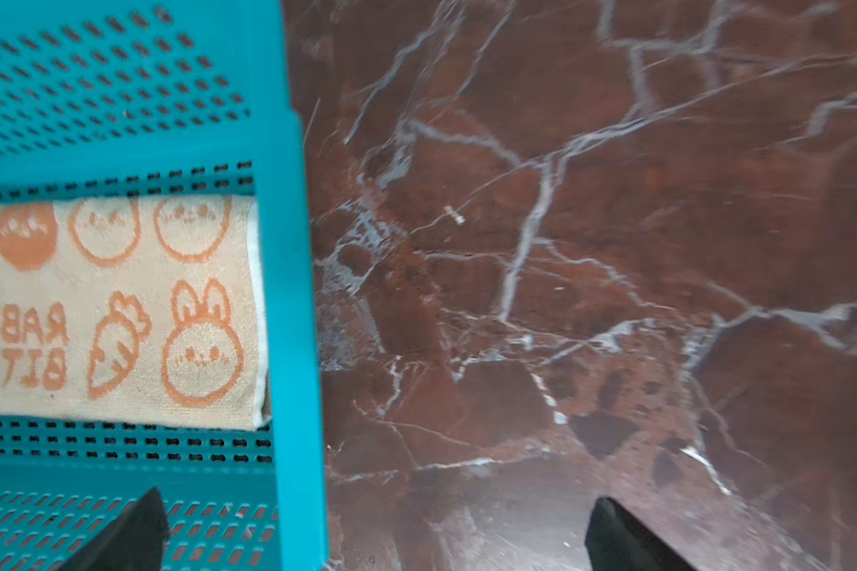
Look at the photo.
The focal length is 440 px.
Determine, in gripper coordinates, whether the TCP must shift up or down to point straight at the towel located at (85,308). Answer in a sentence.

To aim directly at the towel located at (85,308), the end effector must shift, in its own frame, down.

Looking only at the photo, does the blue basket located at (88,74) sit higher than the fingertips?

Yes.

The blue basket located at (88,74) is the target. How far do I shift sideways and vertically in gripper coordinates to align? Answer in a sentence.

To center the blue basket located at (88,74) on the tool axis, the gripper moves 12.9 centimeters to the left and 7.5 centimeters up.

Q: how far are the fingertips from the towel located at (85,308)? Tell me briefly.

Distance from the fingertips to the towel: 24.1 centimeters.

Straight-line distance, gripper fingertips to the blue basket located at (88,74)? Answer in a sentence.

From the fingertips, the distance to the blue basket comes to 21.9 centimeters.

